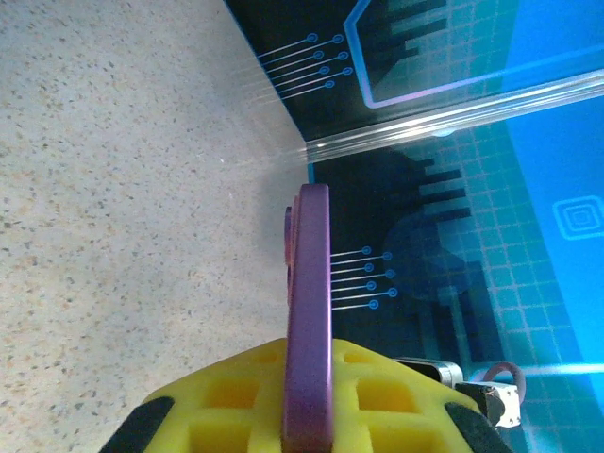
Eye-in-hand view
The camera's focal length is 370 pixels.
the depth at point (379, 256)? About 0.74 meters
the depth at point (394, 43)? About 0.62 meters
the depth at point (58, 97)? About 0.21 meters
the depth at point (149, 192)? About 0.27 meters
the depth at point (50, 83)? About 0.21 meters
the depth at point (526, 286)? About 0.64 meters
